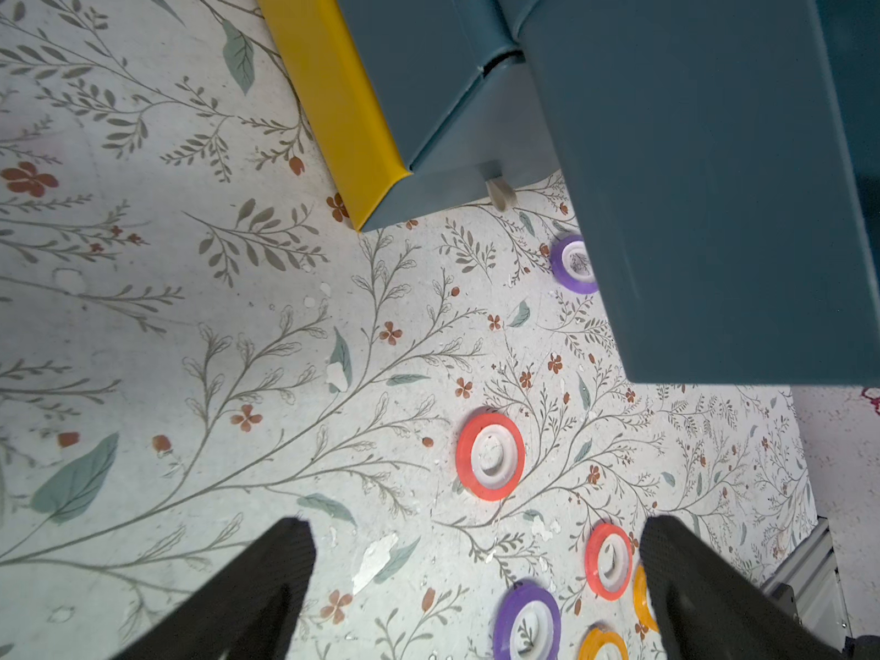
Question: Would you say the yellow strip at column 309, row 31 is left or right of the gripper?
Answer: left

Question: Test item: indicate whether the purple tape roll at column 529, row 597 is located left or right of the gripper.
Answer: right

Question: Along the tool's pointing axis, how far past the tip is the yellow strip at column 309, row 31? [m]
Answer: 0.159

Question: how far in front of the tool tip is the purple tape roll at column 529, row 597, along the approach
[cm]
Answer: 8.8

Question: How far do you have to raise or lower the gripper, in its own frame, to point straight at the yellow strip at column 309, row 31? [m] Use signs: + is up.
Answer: 0.127

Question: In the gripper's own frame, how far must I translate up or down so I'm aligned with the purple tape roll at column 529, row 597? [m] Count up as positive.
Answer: -0.187

